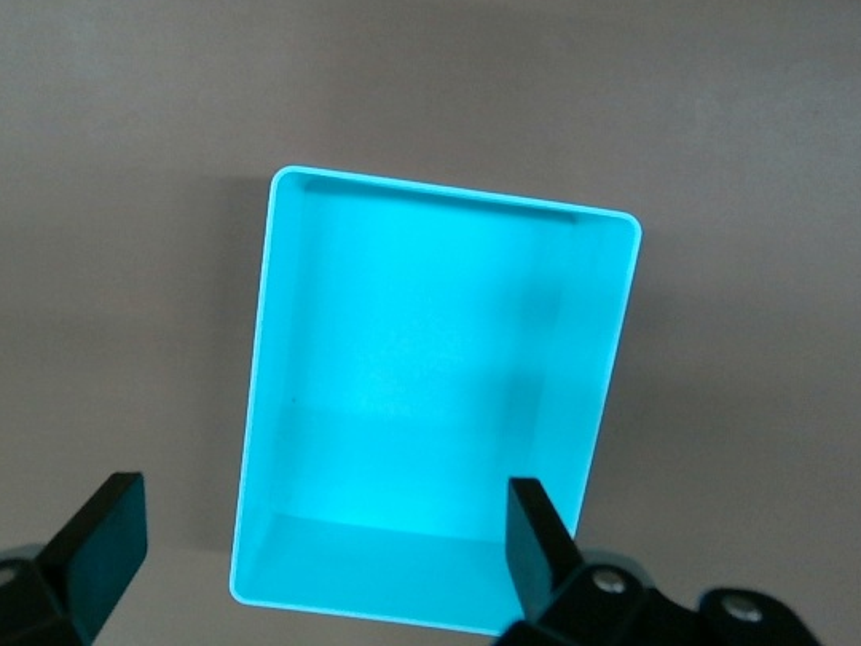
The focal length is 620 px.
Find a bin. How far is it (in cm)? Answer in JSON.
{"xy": [289, 359], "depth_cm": 50.0}
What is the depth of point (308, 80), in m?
0.472
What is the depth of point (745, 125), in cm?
47.2
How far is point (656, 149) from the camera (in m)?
0.476
